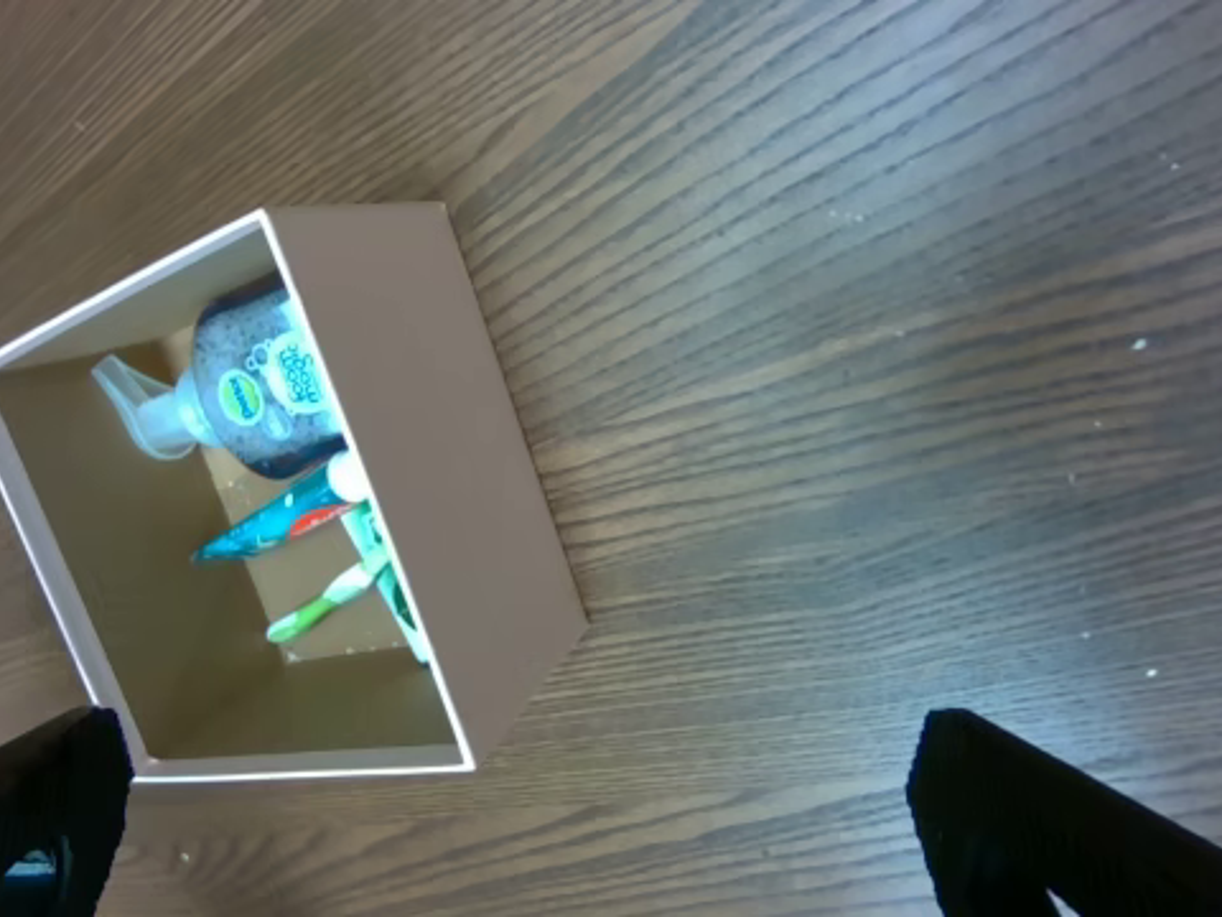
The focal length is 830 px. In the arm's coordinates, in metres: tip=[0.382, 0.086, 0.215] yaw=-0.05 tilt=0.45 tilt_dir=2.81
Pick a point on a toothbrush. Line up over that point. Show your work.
Toothbrush: pixel (352, 582)
Spot straight below the gripper: (782, 382)
Gap right in the image ≈ -0.175 m
Gap up in the image ≈ -0.107 m
Image right, in the arm's axes = (cos(yaw), sin(yaw)) = (cos(-0.05), sin(-0.05)) = (0.999, -0.050)
Image up, in the arm's axes = (-sin(yaw), cos(yaw)) = (0.050, 0.999)
Move = gap right · image right + gap up · image up = -0.175 · (0.999, -0.050) + (-0.107) · (0.050, 0.999) = (-0.180, -0.098) m
New position = tip + move = (0.382, 0.086) + (-0.180, -0.098) = (0.202, -0.012) m
Length of the move = √((-0.180)² + (-0.098)²) = 0.205 m
Lined up before moving (within 0.02 m)? 0.205 ≥ 0.02, so no
